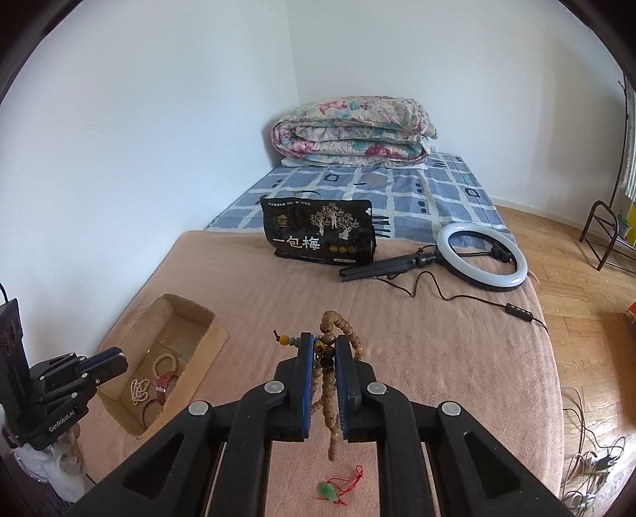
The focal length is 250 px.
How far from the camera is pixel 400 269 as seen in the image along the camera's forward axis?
491 mm

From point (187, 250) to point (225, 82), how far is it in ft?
2.22

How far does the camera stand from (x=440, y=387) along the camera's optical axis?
0.31 metres

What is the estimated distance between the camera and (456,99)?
3.249 feet

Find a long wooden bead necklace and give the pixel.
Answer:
(329, 403)

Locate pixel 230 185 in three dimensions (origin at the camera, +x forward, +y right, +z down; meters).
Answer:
(0.891, -0.360, -0.366)

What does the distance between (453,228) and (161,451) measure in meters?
0.69

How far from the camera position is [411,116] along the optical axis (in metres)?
0.80

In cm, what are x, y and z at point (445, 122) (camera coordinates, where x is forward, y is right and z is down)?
(111.8, 75.9, -92.8)

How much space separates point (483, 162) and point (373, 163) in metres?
0.85

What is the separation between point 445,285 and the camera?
45.9 cm

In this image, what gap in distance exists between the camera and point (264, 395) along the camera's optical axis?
0.239 ft

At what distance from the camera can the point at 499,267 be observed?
47.2 centimetres

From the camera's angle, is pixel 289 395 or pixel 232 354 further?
pixel 232 354

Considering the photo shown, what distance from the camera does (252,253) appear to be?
60.3 cm

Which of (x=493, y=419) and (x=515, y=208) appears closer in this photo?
(x=493, y=419)

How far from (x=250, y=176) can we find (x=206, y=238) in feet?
1.56
